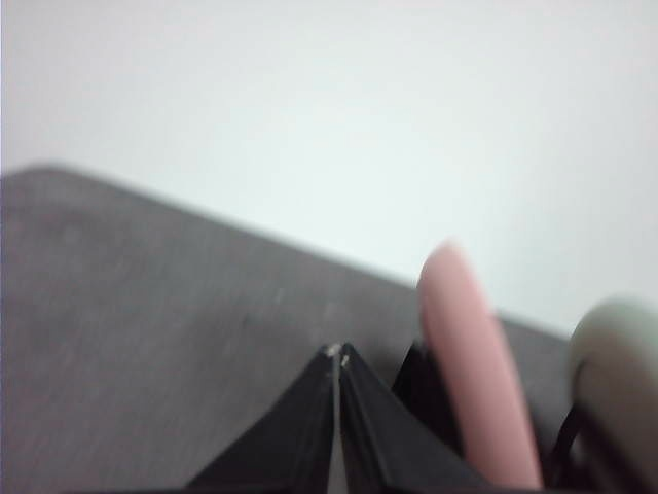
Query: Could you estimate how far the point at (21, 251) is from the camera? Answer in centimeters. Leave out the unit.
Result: 46.8
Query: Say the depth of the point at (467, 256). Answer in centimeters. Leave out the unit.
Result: 76.3
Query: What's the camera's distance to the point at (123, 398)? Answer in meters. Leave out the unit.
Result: 0.336
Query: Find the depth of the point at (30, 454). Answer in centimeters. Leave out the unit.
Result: 26.9
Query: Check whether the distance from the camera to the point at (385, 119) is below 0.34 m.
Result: no
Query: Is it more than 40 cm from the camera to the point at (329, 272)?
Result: yes
